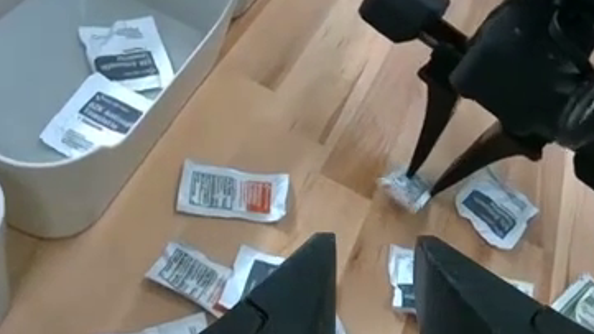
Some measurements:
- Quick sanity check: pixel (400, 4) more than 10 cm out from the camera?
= yes
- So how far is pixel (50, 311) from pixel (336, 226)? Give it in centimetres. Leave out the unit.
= 15.8
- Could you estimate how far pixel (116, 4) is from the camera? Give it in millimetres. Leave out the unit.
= 371
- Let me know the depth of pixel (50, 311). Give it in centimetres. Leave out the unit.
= 25.6
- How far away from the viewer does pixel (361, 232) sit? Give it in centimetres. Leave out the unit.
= 32.4
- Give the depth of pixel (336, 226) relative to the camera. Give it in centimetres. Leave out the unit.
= 32.2
